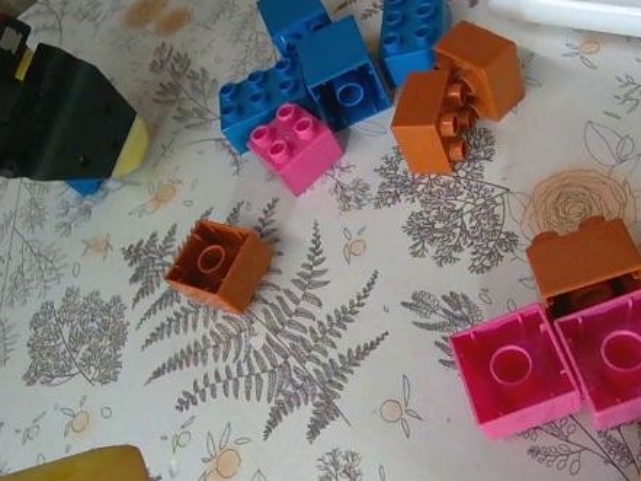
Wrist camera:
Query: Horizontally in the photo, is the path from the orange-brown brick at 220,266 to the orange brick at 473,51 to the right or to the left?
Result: right
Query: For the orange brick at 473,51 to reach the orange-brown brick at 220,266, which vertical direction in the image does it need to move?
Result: down
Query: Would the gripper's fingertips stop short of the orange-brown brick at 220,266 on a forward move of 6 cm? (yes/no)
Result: yes
